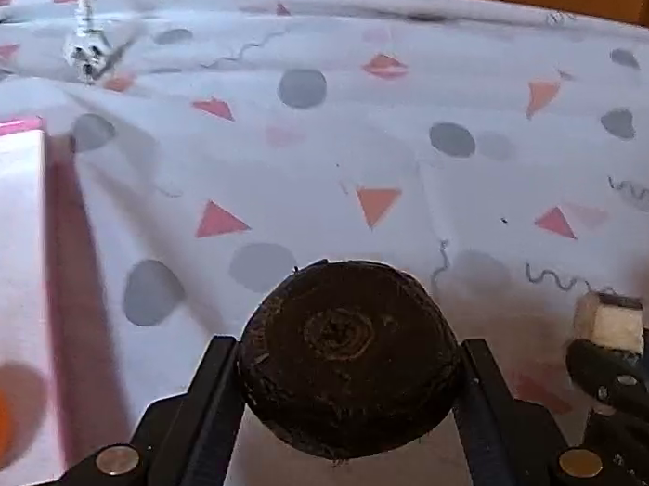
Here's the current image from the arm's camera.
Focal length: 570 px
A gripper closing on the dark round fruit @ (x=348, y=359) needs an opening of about 41 mm.
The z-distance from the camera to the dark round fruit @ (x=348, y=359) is 104 mm.
